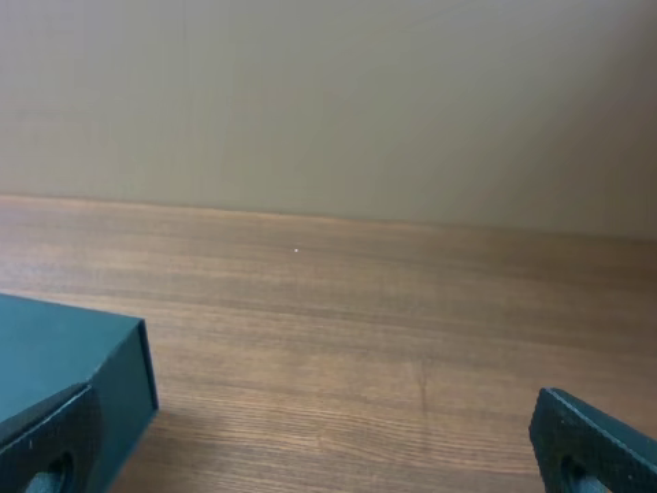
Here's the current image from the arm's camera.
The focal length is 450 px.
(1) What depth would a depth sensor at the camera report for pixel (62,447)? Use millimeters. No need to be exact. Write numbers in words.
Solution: seventy-nine millimetres
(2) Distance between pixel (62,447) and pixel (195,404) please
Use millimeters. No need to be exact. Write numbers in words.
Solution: two hundred sixty-three millimetres
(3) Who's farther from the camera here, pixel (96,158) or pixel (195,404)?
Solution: pixel (96,158)
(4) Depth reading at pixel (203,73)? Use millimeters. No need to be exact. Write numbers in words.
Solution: five hundred fifty-two millimetres
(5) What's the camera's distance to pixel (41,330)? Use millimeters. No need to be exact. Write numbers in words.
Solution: two hundred sixty-two millimetres
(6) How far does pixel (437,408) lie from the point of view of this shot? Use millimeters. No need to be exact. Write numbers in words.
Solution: three hundred thirty-six millimetres
